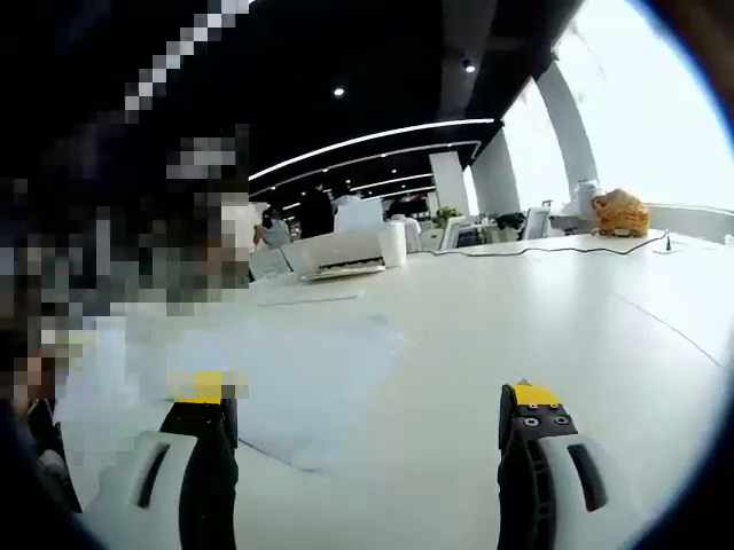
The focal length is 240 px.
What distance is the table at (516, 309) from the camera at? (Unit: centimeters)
27.5 cm, roughly.

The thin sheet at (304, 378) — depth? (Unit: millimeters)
222 mm.

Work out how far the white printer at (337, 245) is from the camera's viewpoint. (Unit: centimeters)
That's 80.6 cm.

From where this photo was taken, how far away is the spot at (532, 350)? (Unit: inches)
I'd estimate 7.2 in.

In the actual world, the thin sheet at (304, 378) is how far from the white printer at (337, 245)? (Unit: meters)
Estimated: 0.623 m.

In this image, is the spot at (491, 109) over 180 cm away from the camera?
Yes.

